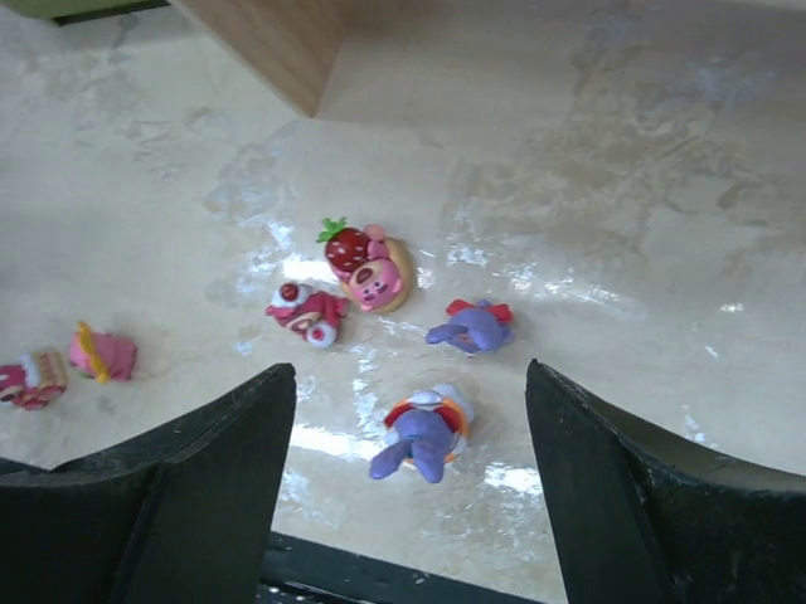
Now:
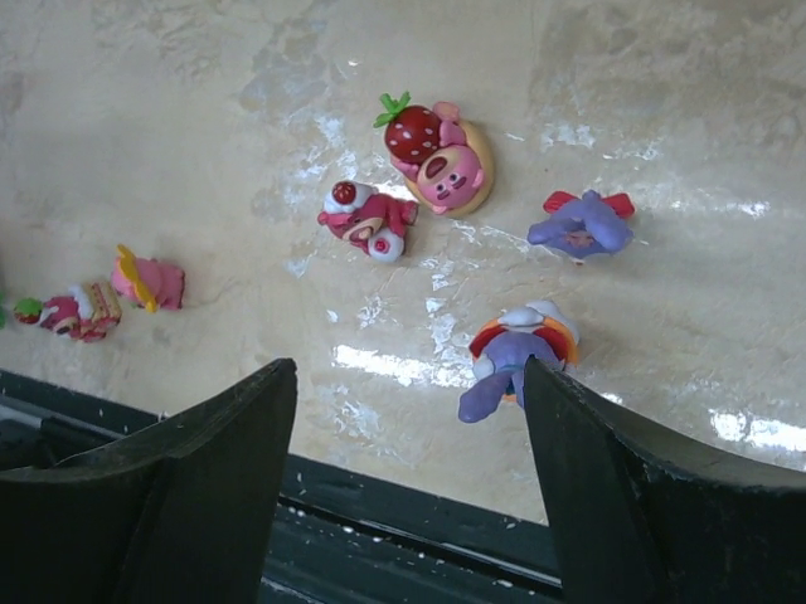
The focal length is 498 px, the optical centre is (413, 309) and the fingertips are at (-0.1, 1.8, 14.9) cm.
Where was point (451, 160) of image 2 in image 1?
[376, 271]
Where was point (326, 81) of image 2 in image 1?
[279, 196]
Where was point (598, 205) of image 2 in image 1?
[482, 314]
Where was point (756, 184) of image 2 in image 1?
[599, 301]
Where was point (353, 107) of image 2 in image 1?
[301, 218]
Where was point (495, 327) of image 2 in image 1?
[404, 405]
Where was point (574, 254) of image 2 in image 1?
[467, 350]
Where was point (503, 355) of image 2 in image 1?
[408, 427]
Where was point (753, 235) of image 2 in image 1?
[598, 340]
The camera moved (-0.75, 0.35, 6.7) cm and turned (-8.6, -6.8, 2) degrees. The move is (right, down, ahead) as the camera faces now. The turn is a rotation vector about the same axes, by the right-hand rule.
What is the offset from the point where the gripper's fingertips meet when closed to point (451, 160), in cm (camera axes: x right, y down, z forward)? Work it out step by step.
Same point in image 1: (376, 271)
Lens distortion: small
Corrected for the turn = (376, 271) rotated by (8.6, 6.8, -2) degrees = (432, 195)
Parallax in y = 195 - 160 = 35 px
Pixels from centre = 195 - 309 = -114 px
Depth = (focal length · move down - pixels from centre · move ahead) / parallax = (498 · 0.35 - (-114) · 6.7) / 35 = (174.3 - (-763.8)) / 35 = 938.1 / 35 = 26.8 cm
Right of the camera = (x - centre x) · depth / focal length = (451 - 413) · 26.8 / 498 = 2.0 cm
Down from the camera = (y - centre y) · depth / focal length = (160 - 309) · 26.8 / 498 = -8.0 cm
Offset = (right, down, depth) - fingertips = (2.0, -8.0, 26.8) - (-0.1, 1.8, 14.9) = (2.1, -9.8, 11.9) cm
Between the fingers? no
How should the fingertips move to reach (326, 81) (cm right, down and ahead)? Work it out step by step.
Same point in image 1: (279, 196)
Lens distortion: small
Corrected for the turn = (279, 196) rotated by (8.6, 6.8, -2) degrees = (331, 122)
Parallax in y = 122 - 81 = 41 px
Pixels from centre = 122 - 309 = -187 px
Depth = (focal length · move down - pixels from centre · move ahead) / parallax = (498 · 0.35 - (-187) · 6.7) / 41 = (174.3 - (-1252.9)) / 41 = 1427.2 / 41 = 34.8 cm
Right of the camera ≈ -6.1 cm
Down from the camera ≈ -16.2 cm
Offset = (right, down, depth) - fingertips = (-6.1, -16.2, 34.8) - (-0.1, 1.8, 14.9) = (-6.0, -18.0, 19.9) cm
Between the fingers? no
